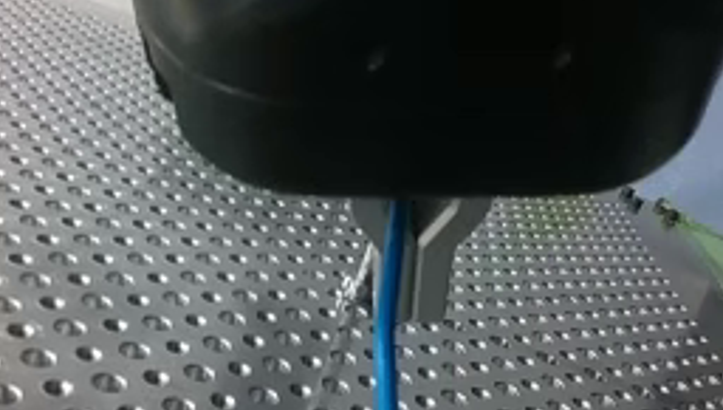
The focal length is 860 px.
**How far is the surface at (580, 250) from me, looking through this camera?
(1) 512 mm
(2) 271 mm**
1

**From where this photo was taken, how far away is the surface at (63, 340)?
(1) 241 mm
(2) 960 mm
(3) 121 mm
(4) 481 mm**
1

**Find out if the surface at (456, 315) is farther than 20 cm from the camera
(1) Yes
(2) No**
1

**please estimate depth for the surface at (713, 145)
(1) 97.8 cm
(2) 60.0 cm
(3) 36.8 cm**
1

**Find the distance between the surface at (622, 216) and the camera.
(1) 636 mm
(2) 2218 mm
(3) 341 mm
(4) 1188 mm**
1

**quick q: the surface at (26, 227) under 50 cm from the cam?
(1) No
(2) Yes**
2

